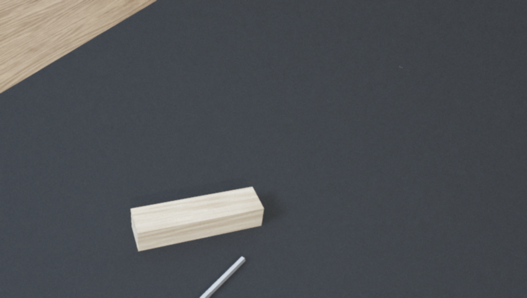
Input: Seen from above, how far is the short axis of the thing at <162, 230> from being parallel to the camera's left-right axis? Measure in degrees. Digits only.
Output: 64
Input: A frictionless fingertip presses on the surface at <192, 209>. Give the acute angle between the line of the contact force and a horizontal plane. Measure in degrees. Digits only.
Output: 90
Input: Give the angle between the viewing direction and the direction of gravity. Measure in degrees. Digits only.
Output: 52
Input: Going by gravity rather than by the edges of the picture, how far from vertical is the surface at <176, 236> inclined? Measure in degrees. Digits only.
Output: 0
